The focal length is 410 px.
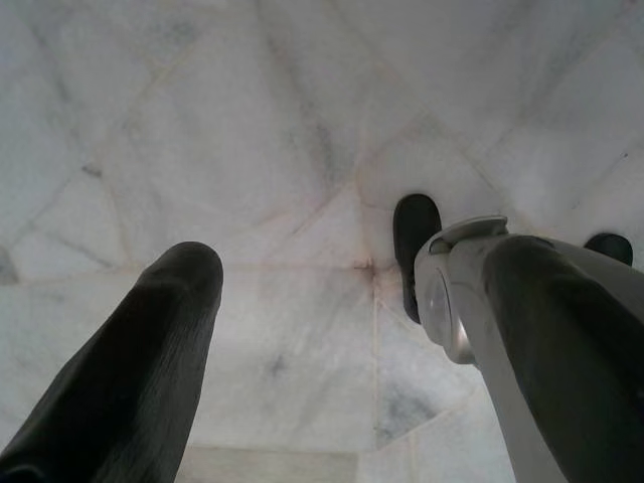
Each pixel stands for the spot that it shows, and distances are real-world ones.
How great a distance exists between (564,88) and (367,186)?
11.80 inches

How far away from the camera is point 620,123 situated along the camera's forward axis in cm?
55.5

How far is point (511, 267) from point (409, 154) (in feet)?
1.663

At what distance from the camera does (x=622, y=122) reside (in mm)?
554

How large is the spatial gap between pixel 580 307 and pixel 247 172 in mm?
557

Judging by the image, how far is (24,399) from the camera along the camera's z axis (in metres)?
0.664

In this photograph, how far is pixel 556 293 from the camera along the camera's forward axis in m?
0.075

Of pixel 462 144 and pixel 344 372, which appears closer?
pixel 462 144

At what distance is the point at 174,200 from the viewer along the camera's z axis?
60.6 cm

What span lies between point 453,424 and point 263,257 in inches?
15.26

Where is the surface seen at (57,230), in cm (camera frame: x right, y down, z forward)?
(-41.4, -1.3, 62.3)

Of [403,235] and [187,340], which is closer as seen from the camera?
[187,340]

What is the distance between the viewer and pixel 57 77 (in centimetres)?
59.1

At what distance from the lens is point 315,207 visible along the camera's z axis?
0.594m

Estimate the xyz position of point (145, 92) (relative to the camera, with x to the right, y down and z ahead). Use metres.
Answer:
(-0.260, -0.213, 0.585)

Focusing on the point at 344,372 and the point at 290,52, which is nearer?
the point at 290,52

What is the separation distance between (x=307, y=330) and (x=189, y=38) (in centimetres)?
45.7

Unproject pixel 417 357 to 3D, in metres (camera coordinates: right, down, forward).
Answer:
(0.139, 0.179, 0.611)

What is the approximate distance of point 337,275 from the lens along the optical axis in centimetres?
60.5

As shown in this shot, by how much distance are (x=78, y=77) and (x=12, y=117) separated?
12.1 cm

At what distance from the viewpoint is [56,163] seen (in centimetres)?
60.8
